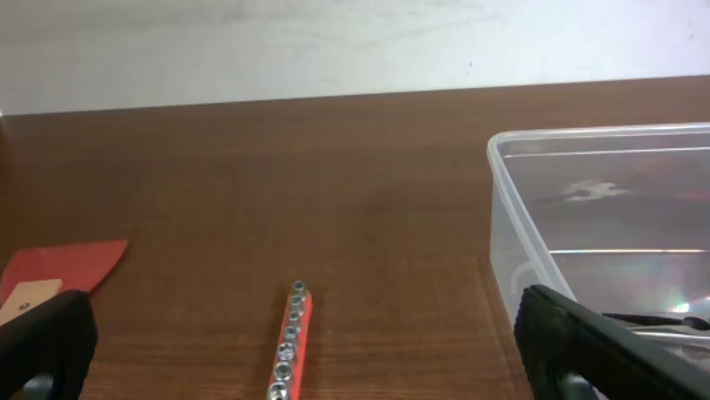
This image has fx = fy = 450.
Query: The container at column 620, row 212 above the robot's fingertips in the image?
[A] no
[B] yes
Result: [B] yes
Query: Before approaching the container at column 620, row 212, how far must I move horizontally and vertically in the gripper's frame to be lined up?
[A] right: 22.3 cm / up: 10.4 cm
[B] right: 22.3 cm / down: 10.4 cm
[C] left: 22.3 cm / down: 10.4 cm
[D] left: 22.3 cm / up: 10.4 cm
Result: [B] right: 22.3 cm / down: 10.4 cm
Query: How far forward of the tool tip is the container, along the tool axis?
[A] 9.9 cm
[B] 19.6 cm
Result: [B] 19.6 cm
